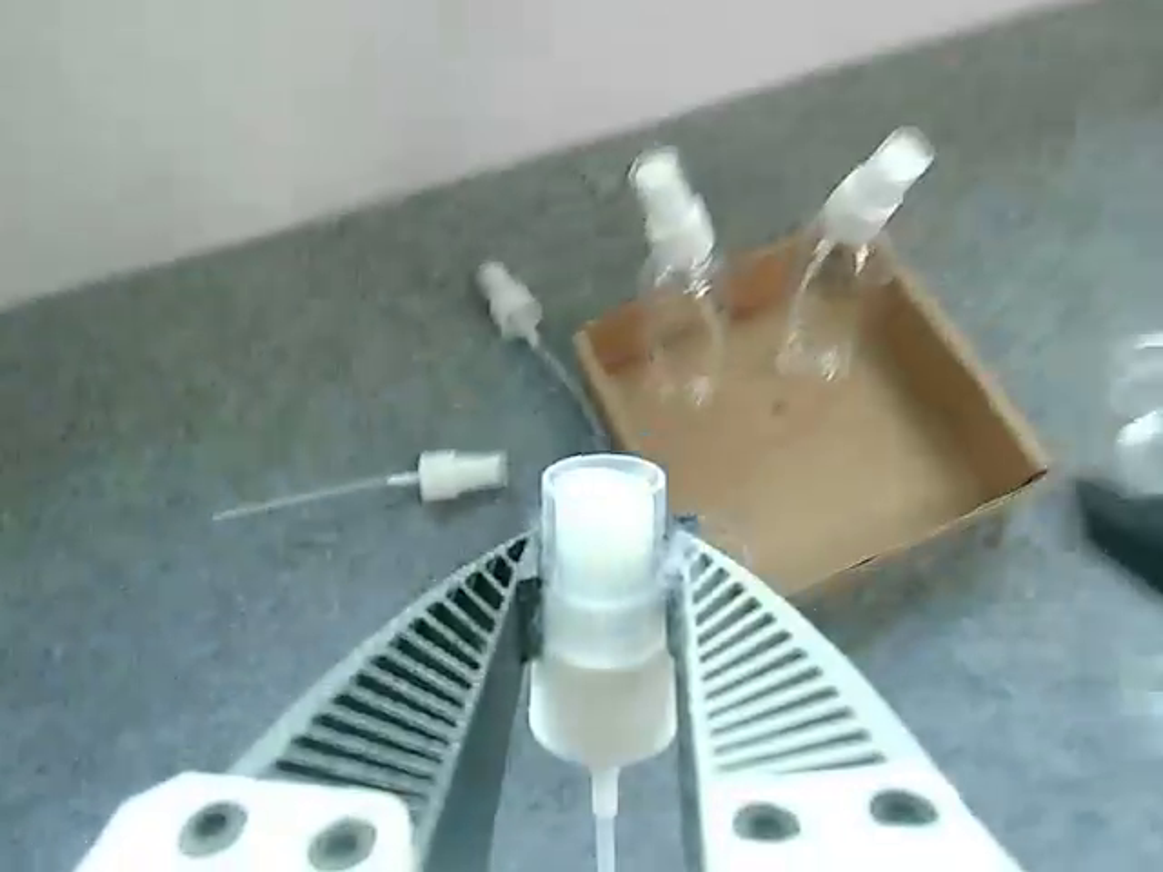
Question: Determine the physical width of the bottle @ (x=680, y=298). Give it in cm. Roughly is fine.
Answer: Somewhere near 3 centimeters.

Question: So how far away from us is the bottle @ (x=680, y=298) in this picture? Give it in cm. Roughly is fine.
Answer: Depth: 33 centimeters.

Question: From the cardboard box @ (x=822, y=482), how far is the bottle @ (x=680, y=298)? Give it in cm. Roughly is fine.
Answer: I get 12 centimeters.

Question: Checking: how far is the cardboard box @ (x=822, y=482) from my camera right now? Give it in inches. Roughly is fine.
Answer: Maybe 15 inches.

